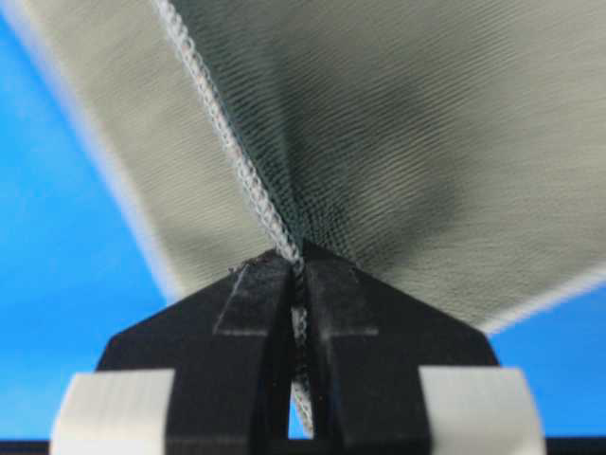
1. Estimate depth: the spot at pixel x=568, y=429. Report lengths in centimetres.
Somewhere near 23.2 cm.
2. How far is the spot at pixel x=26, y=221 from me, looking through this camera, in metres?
Maybe 0.252 m.
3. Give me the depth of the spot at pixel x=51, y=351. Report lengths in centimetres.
I'd estimate 26.5 cm.
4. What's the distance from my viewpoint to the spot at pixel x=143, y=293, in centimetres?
It's about 24.9 cm away.
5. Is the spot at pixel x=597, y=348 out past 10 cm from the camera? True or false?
True
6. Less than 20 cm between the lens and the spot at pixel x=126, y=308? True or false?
False
